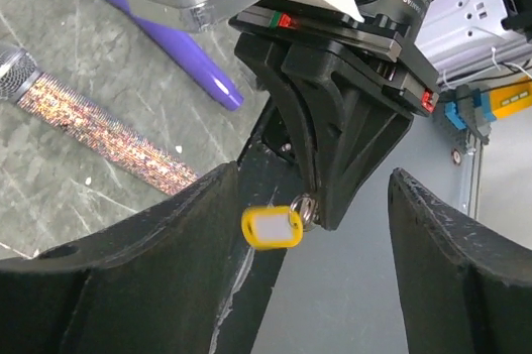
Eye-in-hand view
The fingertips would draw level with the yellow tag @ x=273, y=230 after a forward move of 2.1 cm.
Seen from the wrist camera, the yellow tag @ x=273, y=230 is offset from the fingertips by 2.4 cm left.
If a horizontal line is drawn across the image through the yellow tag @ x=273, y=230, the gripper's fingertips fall above it.
